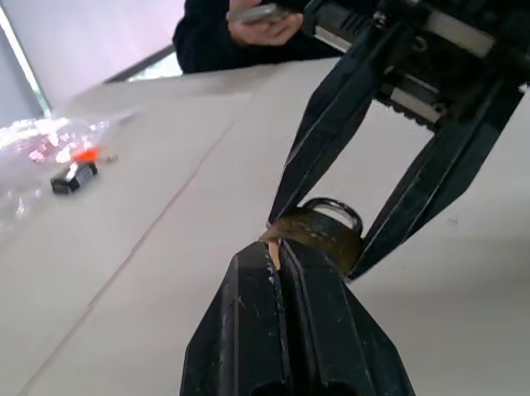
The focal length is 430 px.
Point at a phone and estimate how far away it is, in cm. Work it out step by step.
Location: (273, 13)
Opposite edges: (227, 14), (291, 12)
Size in the image = √((291 - 227)² + (14 - 12)²) = 64 px
Physical size ≈ 10.3 cm
Depth = focal length × physical size / size in the image = 430 × 10.3 / 64 = 69.2 cm
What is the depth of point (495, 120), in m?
0.127
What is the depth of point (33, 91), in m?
0.890
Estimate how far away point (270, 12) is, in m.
0.637
